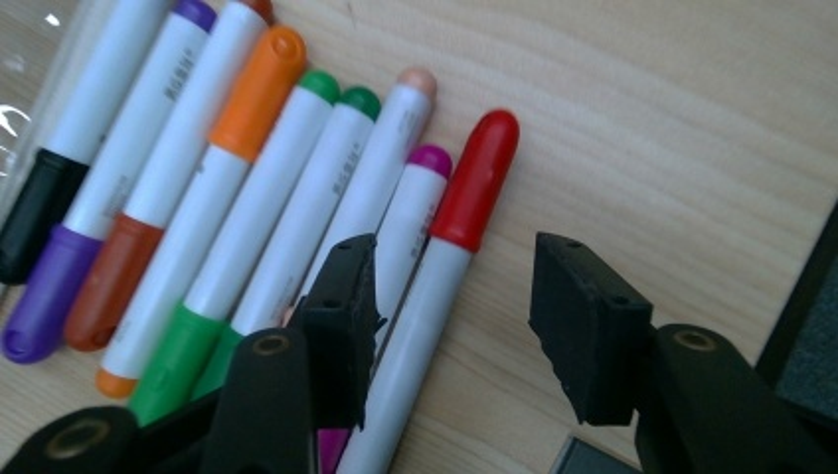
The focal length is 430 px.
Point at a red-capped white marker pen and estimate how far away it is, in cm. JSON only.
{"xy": [475, 184], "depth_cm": 13.5}
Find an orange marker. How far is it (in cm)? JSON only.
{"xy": [275, 68], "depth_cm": 14.2}
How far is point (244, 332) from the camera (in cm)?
13.5
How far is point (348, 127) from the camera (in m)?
0.14
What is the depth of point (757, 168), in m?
0.15
